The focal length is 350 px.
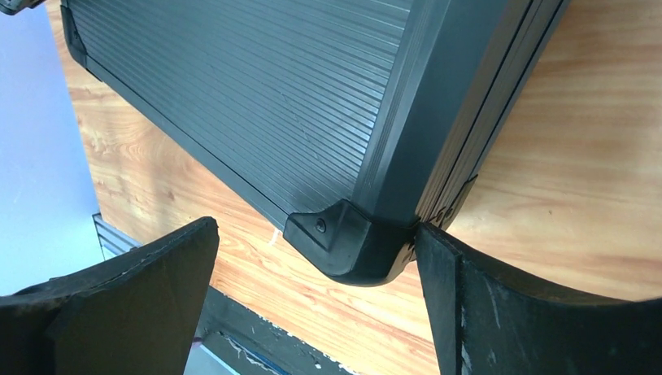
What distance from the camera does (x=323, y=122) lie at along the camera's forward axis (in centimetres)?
13.7

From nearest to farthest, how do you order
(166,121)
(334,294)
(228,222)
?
(166,121) < (334,294) < (228,222)

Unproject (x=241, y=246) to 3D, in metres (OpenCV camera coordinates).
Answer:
(-0.098, 0.064, 0.382)

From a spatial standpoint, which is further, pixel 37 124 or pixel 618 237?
pixel 37 124

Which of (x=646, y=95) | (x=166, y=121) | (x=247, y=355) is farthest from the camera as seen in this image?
(x=247, y=355)

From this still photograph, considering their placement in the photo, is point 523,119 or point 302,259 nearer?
point 523,119

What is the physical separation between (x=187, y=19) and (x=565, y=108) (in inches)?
7.47

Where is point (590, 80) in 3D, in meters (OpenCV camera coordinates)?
(0.115, -0.048, 0.154)

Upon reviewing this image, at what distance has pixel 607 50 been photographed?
148 millimetres

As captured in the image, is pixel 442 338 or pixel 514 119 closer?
pixel 442 338

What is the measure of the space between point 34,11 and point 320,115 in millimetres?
753

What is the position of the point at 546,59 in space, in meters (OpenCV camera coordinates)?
(0.101, -0.060, 0.162)

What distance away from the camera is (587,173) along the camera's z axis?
0.16 m

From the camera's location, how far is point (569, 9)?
152mm

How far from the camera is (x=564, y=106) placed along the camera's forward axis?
163 mm

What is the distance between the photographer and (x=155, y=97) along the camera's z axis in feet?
0.70

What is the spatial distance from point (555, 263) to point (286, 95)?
0.16 m

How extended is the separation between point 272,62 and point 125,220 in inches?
23.33

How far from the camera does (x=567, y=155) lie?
0.549ft

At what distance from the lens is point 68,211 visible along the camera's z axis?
70.0cm

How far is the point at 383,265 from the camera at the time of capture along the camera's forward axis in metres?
0.14

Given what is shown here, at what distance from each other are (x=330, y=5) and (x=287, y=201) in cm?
8.4

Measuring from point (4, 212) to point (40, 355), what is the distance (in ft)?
2.58
